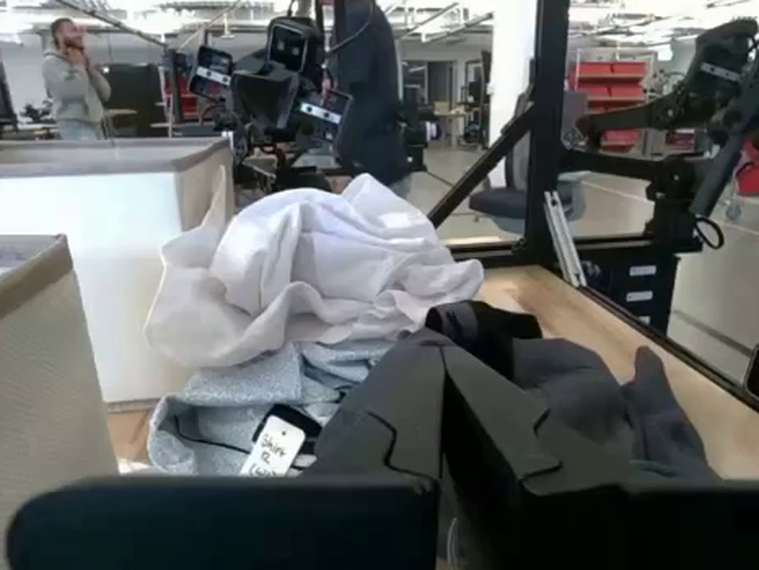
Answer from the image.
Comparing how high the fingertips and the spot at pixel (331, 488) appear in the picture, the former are higher.
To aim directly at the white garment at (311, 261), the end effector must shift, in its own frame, down.
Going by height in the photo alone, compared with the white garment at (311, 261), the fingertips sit lower.
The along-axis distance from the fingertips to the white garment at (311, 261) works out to 0.32 m.
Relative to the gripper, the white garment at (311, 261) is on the left.
